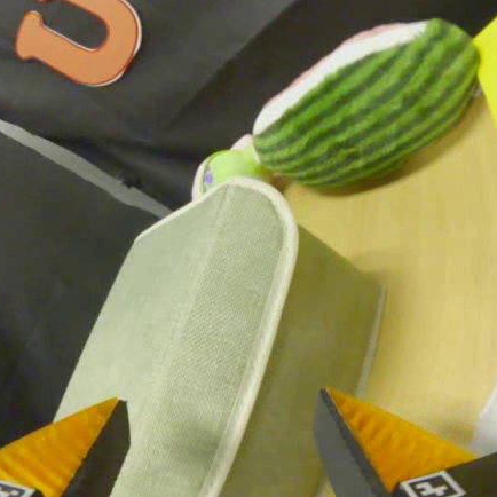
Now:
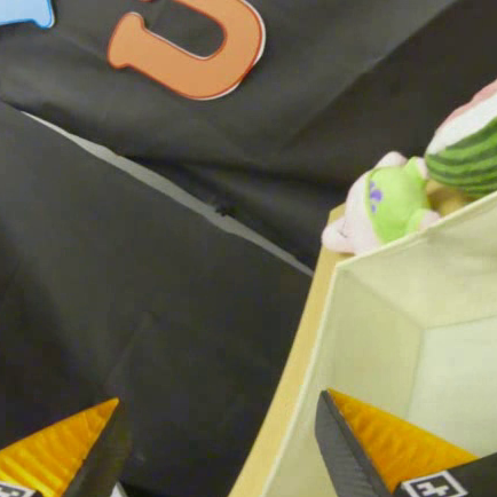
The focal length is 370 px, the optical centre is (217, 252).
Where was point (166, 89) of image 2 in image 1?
[65, 77]
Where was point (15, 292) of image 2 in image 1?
out of view
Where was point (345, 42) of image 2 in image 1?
[212, 30]
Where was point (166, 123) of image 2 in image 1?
[68, 107]
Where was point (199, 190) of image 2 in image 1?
[104, 165]
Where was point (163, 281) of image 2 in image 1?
[68, 250]
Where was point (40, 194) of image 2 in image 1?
out of view
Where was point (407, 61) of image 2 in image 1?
[273, 44]
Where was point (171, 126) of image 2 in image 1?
[72, 110]
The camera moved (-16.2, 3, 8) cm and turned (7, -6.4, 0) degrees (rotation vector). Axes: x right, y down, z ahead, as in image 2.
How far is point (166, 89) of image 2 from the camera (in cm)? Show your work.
In image 1: (65, 77)
Lens distortion: too large to triangulate
Estimated depth ≈ 72.5 cm
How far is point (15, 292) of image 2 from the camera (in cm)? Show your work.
In image 1: out of view, so can't triangulate
Estimated depth ≈ 77.5 cm
